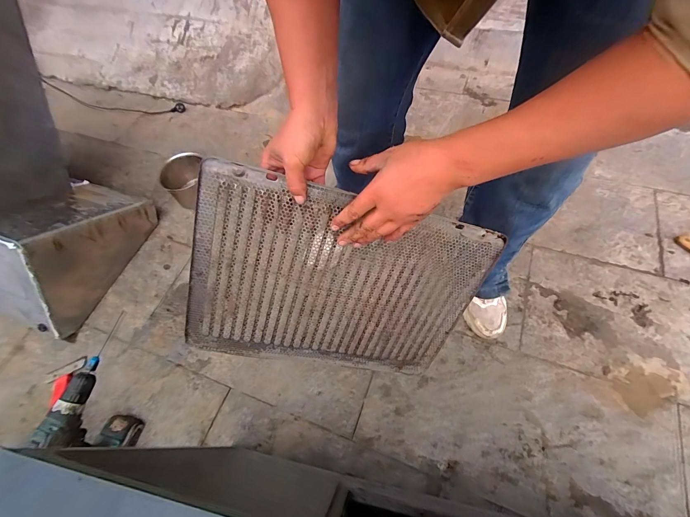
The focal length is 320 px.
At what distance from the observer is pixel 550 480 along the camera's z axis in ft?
2.03

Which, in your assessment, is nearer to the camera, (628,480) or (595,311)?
(628,480)

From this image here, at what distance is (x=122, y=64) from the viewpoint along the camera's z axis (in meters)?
1.46

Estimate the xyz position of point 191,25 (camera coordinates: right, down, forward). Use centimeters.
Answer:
(-63.4, -96.1, 131.6)

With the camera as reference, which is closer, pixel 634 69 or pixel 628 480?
pixel 634 69

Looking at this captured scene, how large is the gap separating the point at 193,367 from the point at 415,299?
619mm

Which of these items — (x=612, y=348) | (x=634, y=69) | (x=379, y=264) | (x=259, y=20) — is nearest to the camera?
(x=634, y=69)

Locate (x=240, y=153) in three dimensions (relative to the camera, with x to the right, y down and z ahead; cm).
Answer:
(-37.2, -37.4, 114.1)

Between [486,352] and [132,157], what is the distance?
52.79 inches

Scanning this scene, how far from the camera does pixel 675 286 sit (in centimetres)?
76.2

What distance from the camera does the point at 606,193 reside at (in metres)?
0.91

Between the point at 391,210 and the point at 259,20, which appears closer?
the point at 391,210

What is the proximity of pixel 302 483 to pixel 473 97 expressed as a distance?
50.64 inches

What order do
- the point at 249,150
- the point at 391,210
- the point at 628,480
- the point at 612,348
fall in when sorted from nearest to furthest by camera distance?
the point at 391,210 < the point at 628,480 < the point at 612,348 < the point at 249,150

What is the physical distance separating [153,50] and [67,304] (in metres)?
1.24

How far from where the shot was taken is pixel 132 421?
744 mm

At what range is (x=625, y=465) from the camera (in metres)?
0.62

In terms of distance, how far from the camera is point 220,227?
15.31 inches

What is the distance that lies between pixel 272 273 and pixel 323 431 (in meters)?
0.45

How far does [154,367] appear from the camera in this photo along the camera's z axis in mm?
830

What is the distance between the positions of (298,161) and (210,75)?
1.26 m

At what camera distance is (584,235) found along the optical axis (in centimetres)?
85.2

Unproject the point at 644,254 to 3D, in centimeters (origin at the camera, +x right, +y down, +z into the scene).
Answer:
(75.9, -1.1, 80.8)
